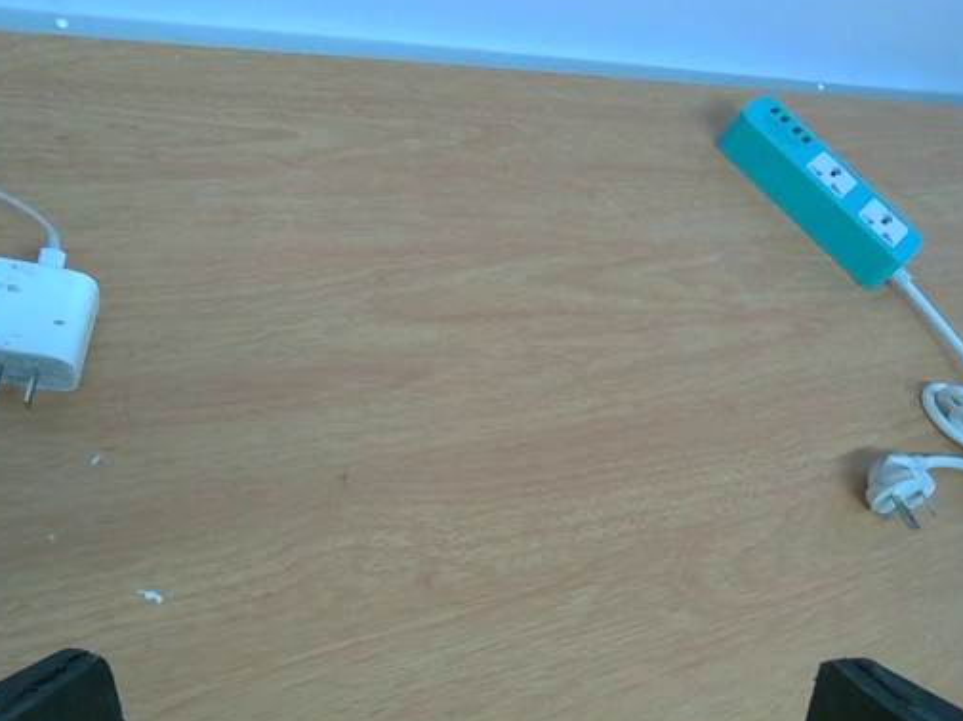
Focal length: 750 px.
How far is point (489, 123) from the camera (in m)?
0.475
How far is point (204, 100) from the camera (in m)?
0.403
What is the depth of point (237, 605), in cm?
29.0
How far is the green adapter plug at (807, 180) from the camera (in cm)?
52.2
